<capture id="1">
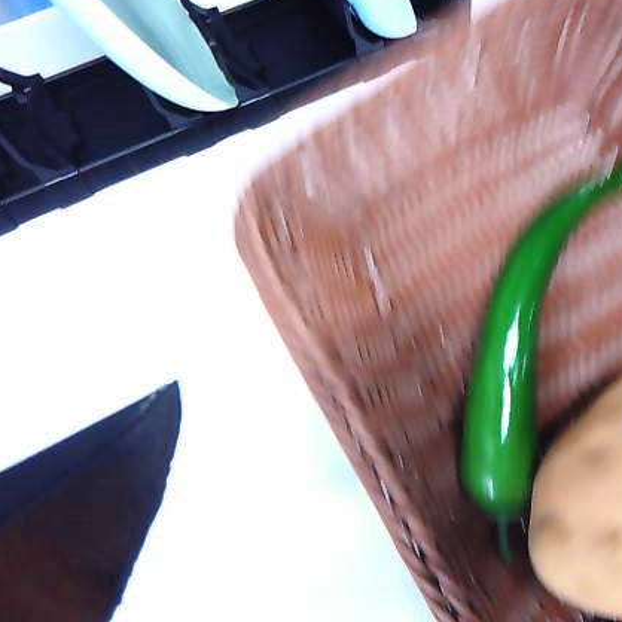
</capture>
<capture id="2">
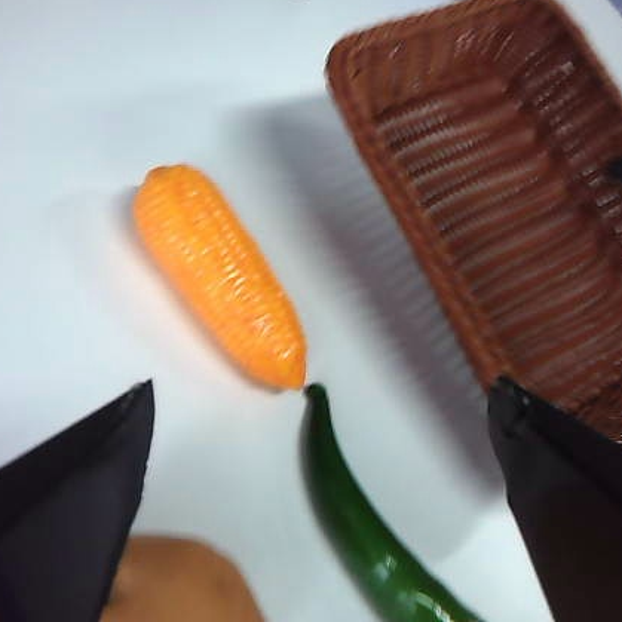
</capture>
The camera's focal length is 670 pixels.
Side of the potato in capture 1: right.
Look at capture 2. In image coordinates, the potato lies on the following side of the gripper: left.
